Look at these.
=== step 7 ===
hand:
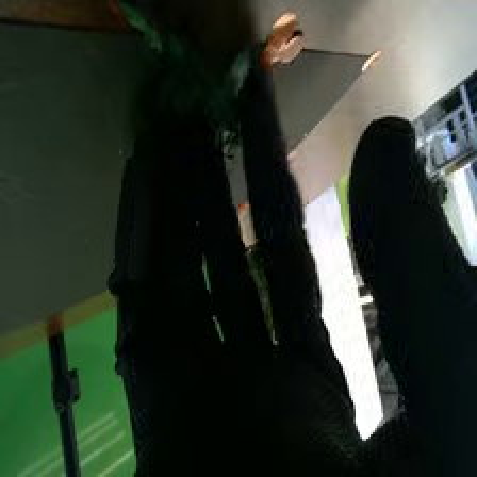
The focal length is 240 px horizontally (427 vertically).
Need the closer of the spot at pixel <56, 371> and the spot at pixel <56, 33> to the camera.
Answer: the spot at pixel <56, 33>
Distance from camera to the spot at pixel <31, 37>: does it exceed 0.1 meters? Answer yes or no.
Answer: no
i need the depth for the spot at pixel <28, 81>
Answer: about 0.080 meters
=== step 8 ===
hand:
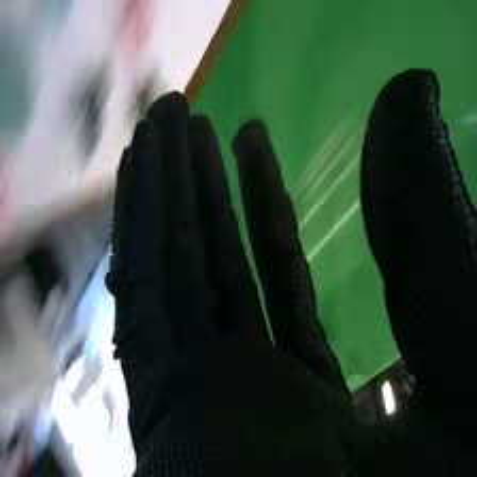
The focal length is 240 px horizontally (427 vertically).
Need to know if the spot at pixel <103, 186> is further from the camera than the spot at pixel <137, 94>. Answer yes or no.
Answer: yes
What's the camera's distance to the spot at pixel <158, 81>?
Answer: about 0.312 meters
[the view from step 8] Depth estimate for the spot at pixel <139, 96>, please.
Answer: about 0.299 meters
